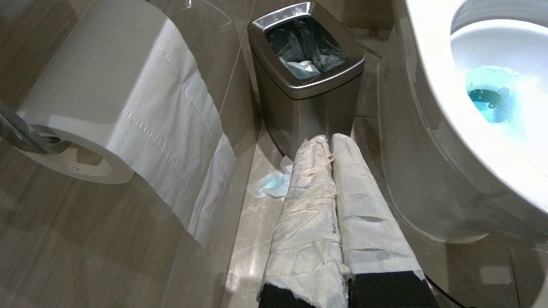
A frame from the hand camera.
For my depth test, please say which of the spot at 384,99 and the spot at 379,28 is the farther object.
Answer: The spot at 379,28.
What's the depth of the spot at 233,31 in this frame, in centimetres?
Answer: ~65.2 cm.
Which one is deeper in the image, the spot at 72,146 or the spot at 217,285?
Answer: The spot at 217,285.
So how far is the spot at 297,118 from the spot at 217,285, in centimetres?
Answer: ~37.9 cm.
